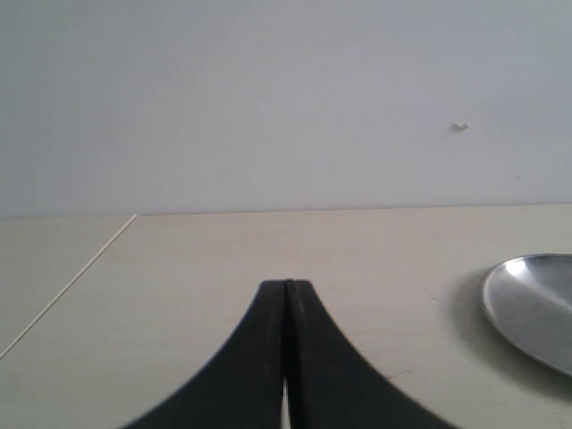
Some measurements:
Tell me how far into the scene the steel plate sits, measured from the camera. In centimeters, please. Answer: ~44.1 centimetres.
